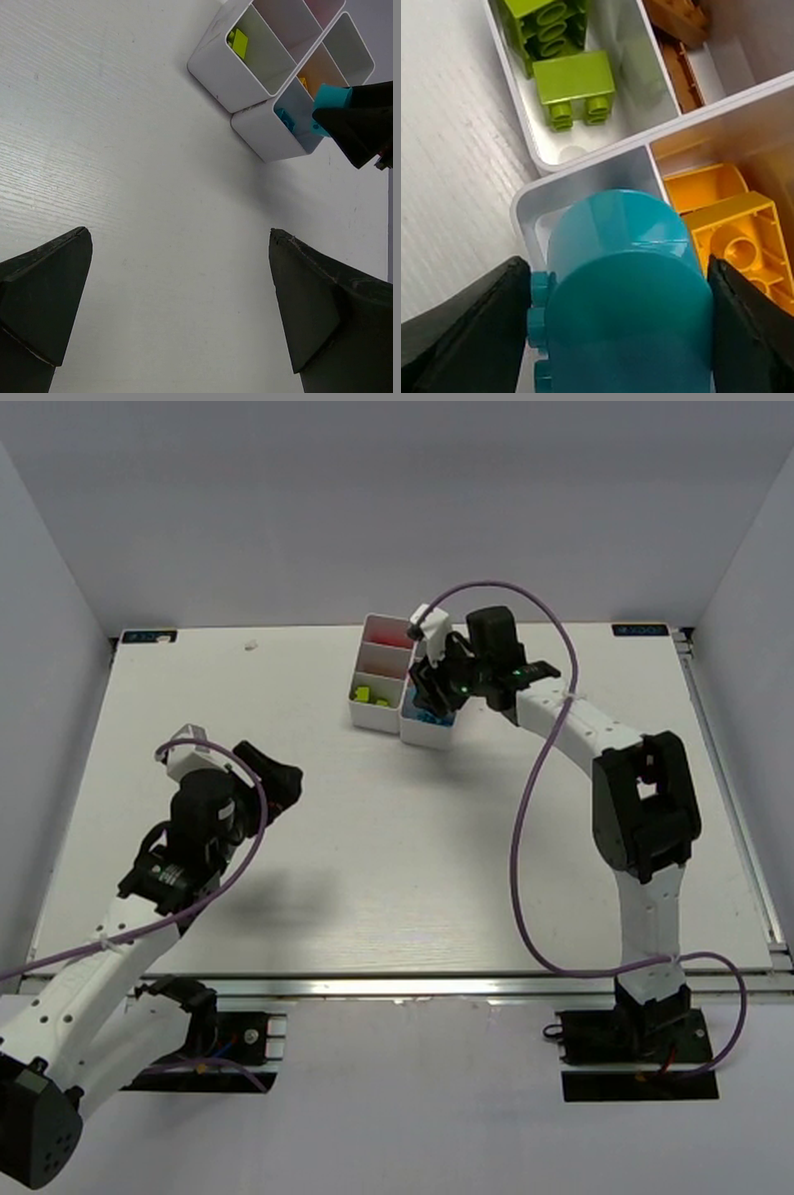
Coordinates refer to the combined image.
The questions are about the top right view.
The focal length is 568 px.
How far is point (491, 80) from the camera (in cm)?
26.6
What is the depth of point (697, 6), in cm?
25.7
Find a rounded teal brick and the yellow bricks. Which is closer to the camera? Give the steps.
Rounded teal brick: pixel (619, 360), depth ≈ 13.0 cm
Yellow bricks: pixel (735, 233), depth ≈ 20.0 cm
Depths: 13.0 < 20.0
Answer: rounded teal brick
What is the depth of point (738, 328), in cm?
10.3
